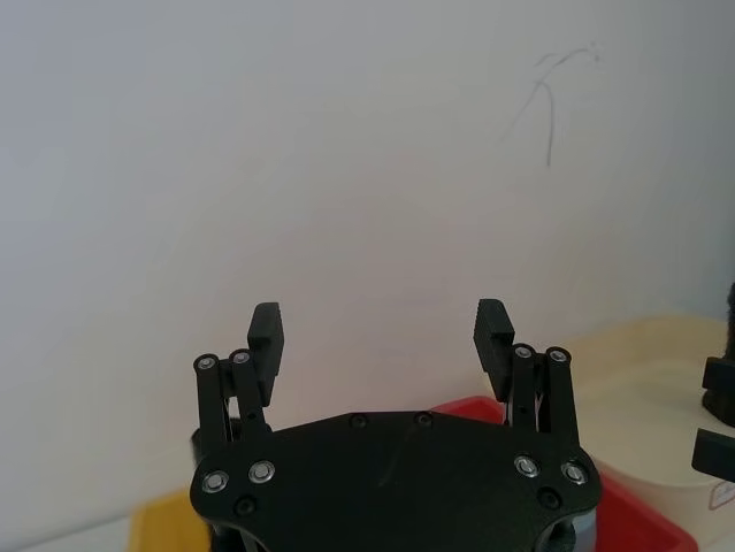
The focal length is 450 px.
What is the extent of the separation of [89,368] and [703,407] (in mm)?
717

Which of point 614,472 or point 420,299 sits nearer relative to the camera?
point 614,472

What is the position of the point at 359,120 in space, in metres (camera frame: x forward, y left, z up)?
(0.447, 0.008, 0.154)

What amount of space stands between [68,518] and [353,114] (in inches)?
18.93

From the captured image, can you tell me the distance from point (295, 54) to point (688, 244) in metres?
0.655

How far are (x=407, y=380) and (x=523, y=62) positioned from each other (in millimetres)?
396

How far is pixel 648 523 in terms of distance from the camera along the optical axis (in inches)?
11.81

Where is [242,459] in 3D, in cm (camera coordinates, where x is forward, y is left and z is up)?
(10.8, 3.0, -4.4)

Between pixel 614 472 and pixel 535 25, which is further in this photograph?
pixel 535 25

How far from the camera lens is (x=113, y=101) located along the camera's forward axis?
14.46 inches

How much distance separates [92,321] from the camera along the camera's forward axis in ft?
1.354

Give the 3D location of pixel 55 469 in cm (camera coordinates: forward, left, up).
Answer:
(42.3, 29.6, -18.4)

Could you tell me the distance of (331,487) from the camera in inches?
3.98

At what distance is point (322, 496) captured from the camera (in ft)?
0.326

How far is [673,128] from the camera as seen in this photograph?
0.625m

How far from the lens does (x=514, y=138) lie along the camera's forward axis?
20.60 inches

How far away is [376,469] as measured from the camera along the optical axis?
0.344ft

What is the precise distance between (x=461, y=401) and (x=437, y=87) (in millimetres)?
368

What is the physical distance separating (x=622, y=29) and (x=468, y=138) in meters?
0.248

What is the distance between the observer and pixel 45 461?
1.372 ft
